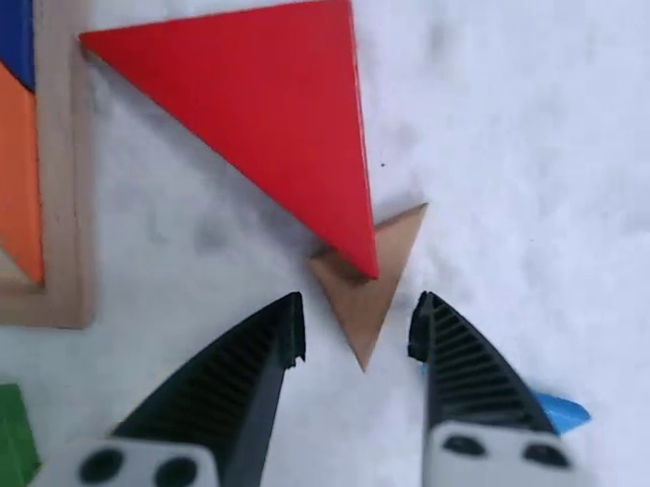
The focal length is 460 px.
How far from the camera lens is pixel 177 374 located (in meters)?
0.096

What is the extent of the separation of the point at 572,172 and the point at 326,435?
0.344ft

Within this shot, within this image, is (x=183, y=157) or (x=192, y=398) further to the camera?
(x=183, y=157)

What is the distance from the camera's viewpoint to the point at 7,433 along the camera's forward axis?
13.7 cm

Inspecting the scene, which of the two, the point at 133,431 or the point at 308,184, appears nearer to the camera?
the point at 133,431

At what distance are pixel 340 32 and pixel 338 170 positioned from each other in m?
0.033

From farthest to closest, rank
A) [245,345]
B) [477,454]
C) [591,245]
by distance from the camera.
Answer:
[591,245], [245,345], [477,454]

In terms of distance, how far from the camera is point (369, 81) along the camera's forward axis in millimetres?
122

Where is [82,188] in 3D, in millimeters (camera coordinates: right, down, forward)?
(-66, -15, 121)

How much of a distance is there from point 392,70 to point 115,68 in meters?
0.072

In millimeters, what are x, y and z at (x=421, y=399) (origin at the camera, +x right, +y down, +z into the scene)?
(26, 47, 139)

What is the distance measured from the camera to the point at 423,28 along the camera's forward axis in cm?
12.0

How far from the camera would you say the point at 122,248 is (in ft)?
0.434

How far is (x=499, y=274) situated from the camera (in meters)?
0.131

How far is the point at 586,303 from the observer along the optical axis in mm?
132

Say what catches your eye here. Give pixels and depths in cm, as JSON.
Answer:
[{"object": "small tan triangle", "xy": [368, 291], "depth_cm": 12.8}]

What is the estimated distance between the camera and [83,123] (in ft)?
0.391
